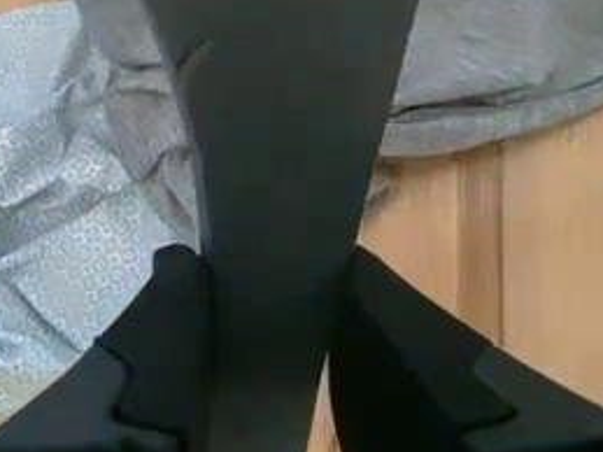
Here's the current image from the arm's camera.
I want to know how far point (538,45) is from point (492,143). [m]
approx. 0.048 m
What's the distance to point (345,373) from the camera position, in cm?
approx. 9.9 cm
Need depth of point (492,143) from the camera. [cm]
approx. 34.8 cm
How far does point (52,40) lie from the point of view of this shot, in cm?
approx. 39.4 cm
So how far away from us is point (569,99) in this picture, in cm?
approx. 33.1 cm
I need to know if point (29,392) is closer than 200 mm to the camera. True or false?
false
